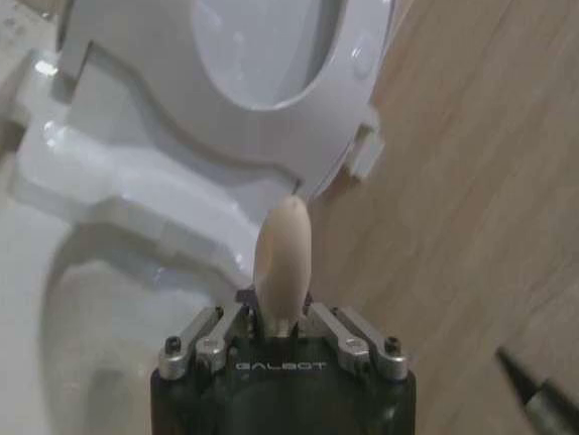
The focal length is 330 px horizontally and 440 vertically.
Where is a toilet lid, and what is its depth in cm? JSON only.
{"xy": [255, 46], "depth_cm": 46.3}
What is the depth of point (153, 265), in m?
0.479
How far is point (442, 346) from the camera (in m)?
0.578
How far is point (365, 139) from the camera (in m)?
0.794
